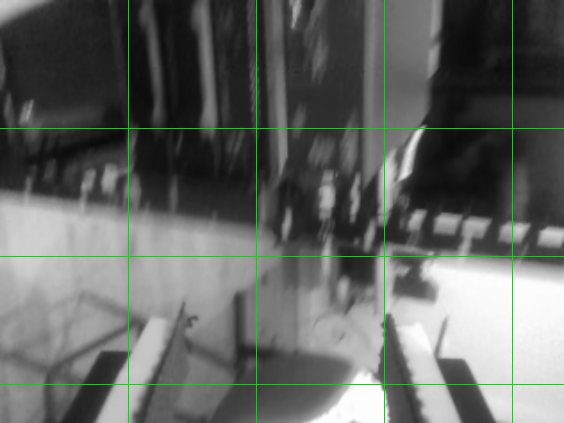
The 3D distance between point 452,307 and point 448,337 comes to 0.18 m.
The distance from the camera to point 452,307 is 2.87 m.
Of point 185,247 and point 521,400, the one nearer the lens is point 185,247.
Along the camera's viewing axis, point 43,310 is 1.09 m out.
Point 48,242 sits 1.06 m from the camera.
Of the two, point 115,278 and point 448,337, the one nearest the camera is point 115,278.
